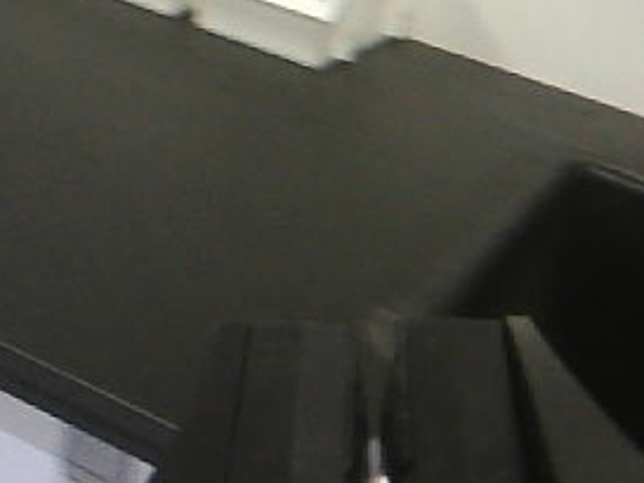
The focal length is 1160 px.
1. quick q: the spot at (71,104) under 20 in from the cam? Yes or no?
no
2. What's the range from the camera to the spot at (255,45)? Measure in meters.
1.074 m
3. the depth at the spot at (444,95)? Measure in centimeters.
106.2 cm
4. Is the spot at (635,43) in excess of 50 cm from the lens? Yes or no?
yes
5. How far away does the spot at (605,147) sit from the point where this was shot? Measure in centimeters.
102.9 cm
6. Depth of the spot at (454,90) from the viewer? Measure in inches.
42.6 in
